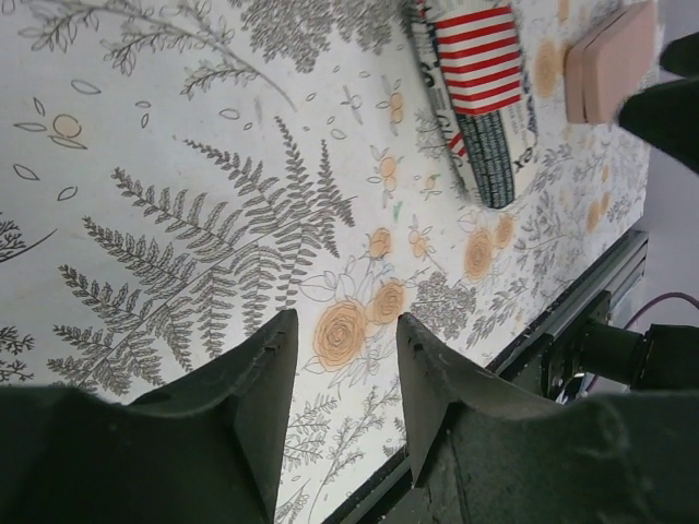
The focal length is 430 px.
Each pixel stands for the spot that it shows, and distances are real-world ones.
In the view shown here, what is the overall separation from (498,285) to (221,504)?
328mm

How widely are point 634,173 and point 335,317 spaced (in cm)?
56.4

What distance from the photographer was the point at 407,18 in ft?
0.767

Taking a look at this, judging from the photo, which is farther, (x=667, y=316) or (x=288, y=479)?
(x=667, y=316)

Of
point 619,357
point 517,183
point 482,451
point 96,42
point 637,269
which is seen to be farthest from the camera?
point 637,269

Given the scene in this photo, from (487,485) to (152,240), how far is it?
0.144 m

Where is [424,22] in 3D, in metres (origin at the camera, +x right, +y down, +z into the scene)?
(0.038, -0.126, 0.218)

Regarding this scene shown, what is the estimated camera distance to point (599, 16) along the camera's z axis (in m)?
0.414

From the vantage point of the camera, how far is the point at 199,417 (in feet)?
0.206

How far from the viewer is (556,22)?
1.164 feet

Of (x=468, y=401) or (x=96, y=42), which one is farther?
(x=96, y=42)

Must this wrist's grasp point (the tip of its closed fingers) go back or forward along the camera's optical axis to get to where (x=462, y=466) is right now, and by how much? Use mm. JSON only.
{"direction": "back", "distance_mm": 76}

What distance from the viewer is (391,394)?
11.23 inches

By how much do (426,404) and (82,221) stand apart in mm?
127

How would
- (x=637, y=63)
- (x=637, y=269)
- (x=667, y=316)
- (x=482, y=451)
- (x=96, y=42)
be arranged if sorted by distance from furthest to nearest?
(x=667, y=316) → (x=637, y=269) → (x=637, y=63) → (x=96, y=42) → (x=482, y=451)

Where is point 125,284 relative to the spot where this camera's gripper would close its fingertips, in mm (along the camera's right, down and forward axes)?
(-82, -12, 7)

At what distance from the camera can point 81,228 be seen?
0.144m

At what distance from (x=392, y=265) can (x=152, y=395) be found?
0.196 m

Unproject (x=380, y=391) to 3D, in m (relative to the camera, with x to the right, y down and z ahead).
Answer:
(0.019, 0.081, 0.276)

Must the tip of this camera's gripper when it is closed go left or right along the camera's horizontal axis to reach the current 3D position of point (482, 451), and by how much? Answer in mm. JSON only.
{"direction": "right", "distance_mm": 21}

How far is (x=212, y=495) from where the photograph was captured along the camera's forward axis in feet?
0.229

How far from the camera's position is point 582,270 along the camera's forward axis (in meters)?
0.515

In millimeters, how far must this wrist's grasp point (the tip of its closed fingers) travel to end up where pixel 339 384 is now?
110

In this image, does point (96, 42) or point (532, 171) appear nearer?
point (96, 42)

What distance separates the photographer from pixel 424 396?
10.9 cm

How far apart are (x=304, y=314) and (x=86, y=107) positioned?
12.9cm

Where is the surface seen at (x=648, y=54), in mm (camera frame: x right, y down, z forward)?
(313, -223, 443)
